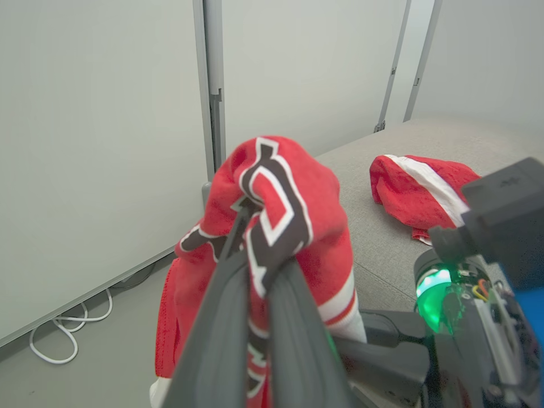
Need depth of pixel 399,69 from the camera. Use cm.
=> 137.8cm.
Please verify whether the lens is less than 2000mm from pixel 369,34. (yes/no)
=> Yes.
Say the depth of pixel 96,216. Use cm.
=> 61.2cm.
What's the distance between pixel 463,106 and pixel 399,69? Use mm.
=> 357mm.
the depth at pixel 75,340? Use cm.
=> 64.4cm.
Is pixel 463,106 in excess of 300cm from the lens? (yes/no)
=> No.
